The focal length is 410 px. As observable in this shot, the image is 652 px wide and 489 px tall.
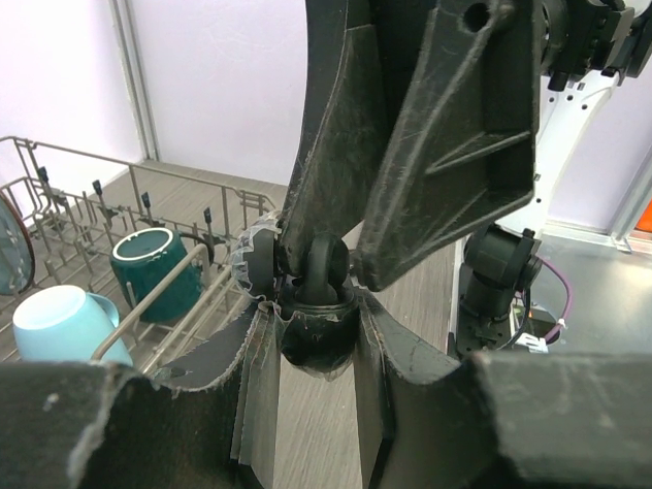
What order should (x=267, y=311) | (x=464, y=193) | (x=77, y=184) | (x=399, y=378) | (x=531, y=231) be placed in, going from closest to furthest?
(x=399, y=378)
(x=267, y=311)
(x=464, y=193)
(x=531, y=231)
(x=77, y=184)

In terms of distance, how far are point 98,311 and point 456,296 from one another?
46.6 cm

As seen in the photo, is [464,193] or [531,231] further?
[531,231]

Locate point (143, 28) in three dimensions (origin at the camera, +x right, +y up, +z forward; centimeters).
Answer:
(-36.9, 43.9, 81.5)

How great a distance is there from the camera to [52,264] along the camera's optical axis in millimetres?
592

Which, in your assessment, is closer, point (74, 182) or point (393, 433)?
point (393, 433)

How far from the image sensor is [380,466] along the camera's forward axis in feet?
0.254

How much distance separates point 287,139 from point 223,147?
159mm

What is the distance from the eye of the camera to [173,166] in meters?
0.922

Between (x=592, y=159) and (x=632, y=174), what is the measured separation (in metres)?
0.072

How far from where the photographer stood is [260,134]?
0.861 metres

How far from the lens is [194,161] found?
95.0 cm

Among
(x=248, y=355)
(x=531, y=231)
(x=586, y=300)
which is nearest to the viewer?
(x=248, y=355)

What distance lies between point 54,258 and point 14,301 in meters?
0.101

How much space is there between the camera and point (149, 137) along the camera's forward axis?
3.083 feet

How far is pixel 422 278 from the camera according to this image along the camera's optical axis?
63.3 cm

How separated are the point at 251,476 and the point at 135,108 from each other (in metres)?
0.977

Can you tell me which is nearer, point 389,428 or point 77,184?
point 389,428

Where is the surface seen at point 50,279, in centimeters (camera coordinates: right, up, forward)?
(-39.8, -5.0, 57.8)

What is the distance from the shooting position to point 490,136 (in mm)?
138

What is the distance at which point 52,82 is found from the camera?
0.702m

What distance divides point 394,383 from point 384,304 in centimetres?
52.5

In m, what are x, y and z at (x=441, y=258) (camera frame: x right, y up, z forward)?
(0.193, -0.023, 0.679)
